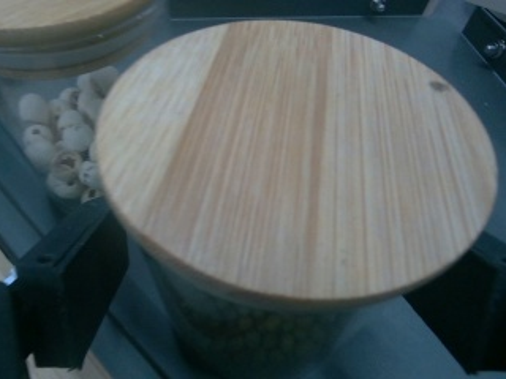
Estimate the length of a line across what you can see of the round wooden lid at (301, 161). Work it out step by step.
Real size ≈ 6.4 cm
Edge pixels: (97, 133), (495, 189)
Size in pixels = √((495 - 97)² + (189 - 133)²) = 402 px
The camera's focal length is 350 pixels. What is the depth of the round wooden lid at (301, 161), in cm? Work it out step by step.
Depth = focal length × real size / size in pixels = 350 × 6.4 / 402 = 5.6 cm
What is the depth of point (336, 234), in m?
0.047
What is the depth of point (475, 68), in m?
0.228
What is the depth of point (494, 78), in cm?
22.3
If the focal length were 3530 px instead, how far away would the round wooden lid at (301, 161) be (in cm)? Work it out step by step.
Depth = focal length × real size / size in pixels = 3530 × 6.4 / 402 = 56.2 cm
